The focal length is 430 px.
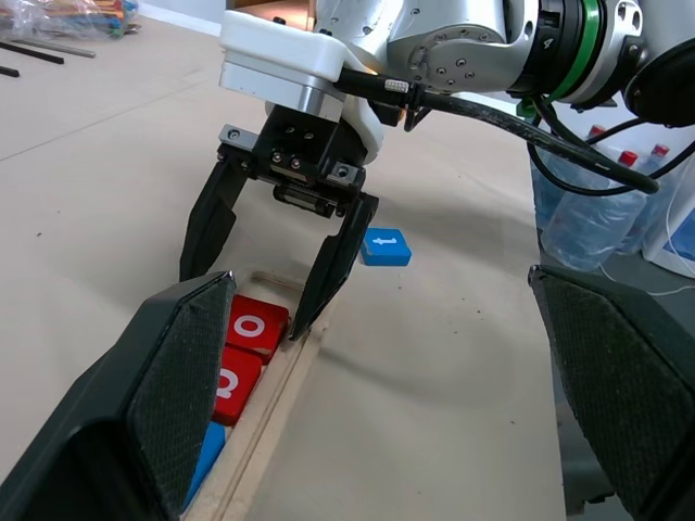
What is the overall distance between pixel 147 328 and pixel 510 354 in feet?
0.702

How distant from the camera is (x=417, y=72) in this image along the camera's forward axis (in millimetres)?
237

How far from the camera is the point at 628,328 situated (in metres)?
0.069

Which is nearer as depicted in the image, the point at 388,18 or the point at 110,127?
the point at 388,18

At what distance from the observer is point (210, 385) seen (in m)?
0.085

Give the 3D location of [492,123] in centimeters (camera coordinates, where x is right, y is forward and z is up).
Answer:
(5.3, 15.7, 5.1)

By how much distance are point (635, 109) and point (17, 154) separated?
1.366 ft

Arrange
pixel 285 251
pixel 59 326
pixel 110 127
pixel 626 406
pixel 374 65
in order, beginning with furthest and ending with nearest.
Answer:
1. pixel 110 127
2. pixel 285 251
3. pixel 374 65
4. pixel 59 326
5. pixel 626 406

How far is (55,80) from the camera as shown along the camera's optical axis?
0.413 meters

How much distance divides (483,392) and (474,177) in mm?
264

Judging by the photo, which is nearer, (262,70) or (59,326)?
(262,70)

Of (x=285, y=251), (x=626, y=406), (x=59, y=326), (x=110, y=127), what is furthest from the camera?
(x=110, y=127)

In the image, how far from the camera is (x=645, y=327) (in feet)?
0.223

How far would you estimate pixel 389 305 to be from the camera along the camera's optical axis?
0.827 feet

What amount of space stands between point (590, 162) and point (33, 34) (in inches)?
23.37

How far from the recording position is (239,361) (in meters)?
0.193

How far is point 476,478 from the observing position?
0.177 m

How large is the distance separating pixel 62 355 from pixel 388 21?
0.225 m

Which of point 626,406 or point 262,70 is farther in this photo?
point 262,70

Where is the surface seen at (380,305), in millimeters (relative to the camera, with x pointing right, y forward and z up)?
(19, 251, -26)

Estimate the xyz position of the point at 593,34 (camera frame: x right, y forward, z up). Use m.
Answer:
(0.136, 0.234, 0.126)

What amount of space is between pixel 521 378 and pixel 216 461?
6.23 inches

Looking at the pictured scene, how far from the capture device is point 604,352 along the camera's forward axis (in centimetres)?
7.5
